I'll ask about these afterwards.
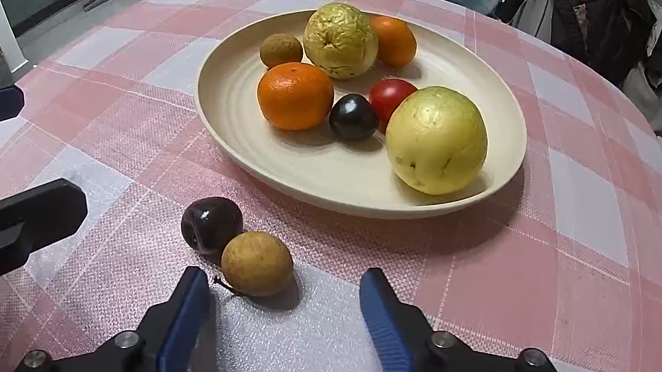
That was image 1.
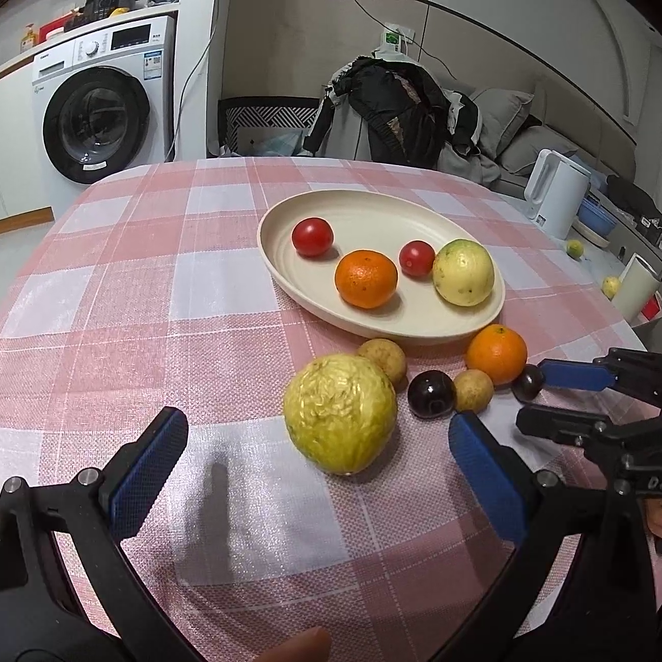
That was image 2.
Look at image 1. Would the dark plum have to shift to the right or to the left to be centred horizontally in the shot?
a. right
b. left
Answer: a
